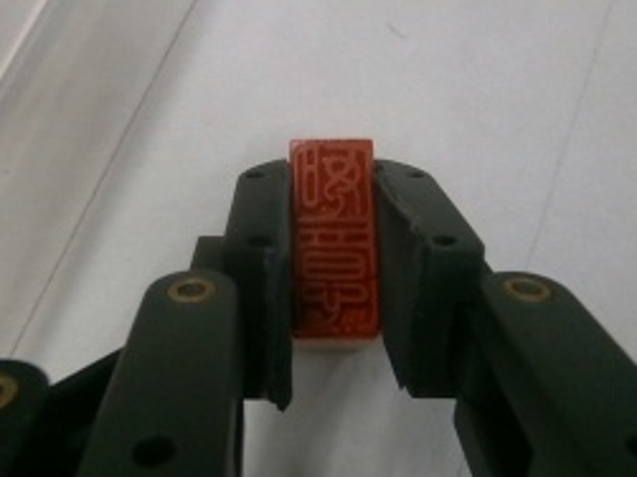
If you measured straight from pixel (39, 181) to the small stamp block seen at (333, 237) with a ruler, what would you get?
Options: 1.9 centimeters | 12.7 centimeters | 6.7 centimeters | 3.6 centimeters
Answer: 6.7 centimeters
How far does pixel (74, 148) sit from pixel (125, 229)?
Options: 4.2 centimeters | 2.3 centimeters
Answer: 2.3 centimeters
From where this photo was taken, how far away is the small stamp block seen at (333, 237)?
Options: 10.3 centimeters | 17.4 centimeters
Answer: 10.3 centimeters
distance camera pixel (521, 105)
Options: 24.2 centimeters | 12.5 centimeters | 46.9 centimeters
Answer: 12.5 centimeters
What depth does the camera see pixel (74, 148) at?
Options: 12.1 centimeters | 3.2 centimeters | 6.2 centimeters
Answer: 12.1 centimeters
